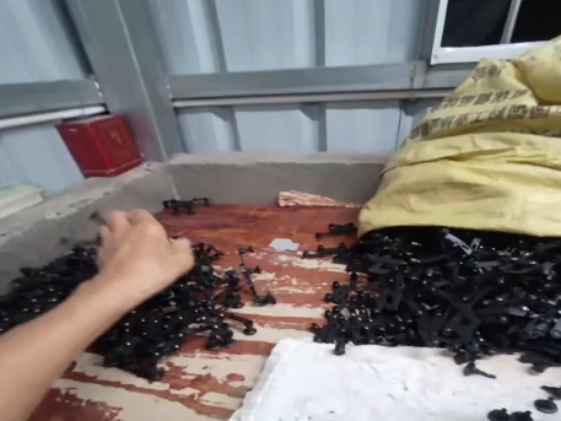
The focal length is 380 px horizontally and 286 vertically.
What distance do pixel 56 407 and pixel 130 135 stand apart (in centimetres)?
74.3

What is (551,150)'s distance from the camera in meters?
0.481

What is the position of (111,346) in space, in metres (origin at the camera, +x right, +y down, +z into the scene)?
(-0.179, 0.188, 0.371)

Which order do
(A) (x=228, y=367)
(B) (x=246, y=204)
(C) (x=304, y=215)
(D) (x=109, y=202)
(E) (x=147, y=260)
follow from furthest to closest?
1. (B) (x=246, y=204)
2. (C) (x=304, y=215)
3. (D) (x=109, y=202)
4. (A) (x=228, y=367)
5. (E) (x=147, y=260)

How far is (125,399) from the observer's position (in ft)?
1.067

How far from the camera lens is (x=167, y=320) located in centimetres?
41.8

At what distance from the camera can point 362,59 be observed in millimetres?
852

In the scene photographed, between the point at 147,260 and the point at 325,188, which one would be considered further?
the point at 325,188

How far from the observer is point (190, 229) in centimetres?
77.6

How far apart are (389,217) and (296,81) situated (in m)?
0.513

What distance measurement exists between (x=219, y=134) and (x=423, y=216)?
64.8 cm

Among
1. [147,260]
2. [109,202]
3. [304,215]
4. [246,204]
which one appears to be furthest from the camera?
[246,204]

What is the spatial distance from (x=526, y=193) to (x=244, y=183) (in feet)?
1.902

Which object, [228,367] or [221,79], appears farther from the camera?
[221,79]

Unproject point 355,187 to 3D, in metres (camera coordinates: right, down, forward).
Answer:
(0.160, -0.055, 0.852)

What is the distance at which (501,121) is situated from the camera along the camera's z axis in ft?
1.724

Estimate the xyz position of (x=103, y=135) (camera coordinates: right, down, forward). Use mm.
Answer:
(-344, -180, 834)

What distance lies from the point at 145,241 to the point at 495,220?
1.264 feet

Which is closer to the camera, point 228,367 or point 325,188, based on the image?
point 228,367

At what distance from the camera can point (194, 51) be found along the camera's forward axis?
94.1 cm

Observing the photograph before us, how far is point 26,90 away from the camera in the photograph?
768mm

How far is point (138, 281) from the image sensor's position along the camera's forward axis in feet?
0.942

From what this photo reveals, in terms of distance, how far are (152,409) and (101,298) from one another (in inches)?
6.62
